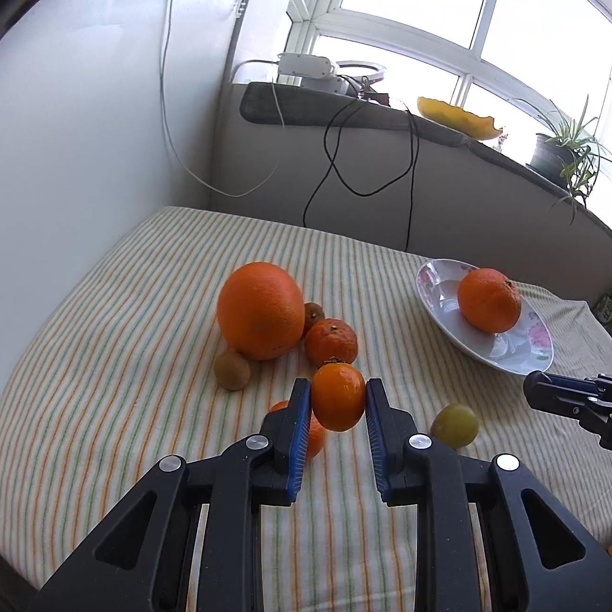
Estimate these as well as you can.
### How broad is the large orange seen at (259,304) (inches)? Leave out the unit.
2.4

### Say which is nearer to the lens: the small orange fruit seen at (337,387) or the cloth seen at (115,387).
small orange fruit

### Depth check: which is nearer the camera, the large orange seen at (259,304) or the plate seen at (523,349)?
large orange

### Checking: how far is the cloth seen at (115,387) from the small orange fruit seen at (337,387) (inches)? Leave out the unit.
6.3

